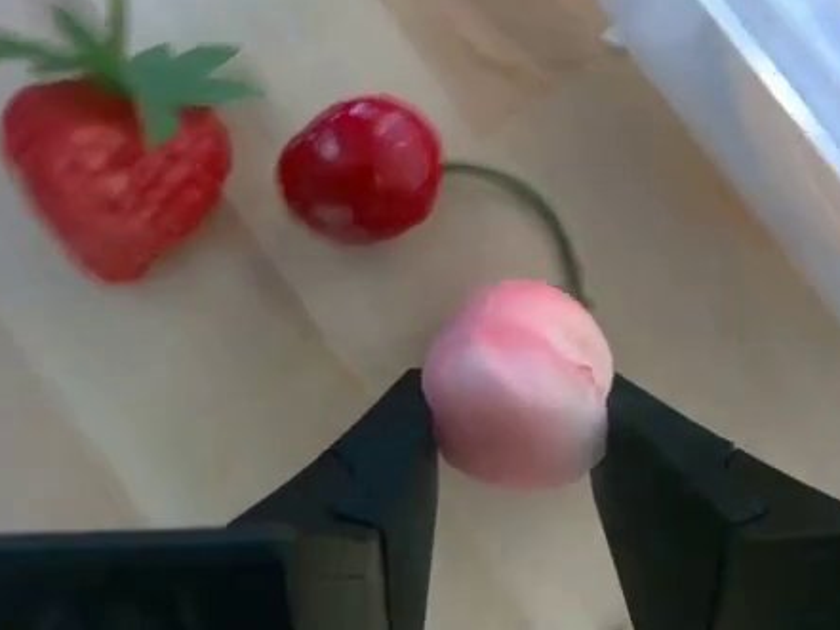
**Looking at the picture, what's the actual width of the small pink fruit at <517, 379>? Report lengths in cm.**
2.8 cm

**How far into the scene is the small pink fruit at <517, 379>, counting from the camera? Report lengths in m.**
0.086 m

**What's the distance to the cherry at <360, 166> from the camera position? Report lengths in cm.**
9.8 cm

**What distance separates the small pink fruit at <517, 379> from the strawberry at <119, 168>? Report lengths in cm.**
6.8 cm

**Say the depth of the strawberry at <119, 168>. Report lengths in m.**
0.094 m

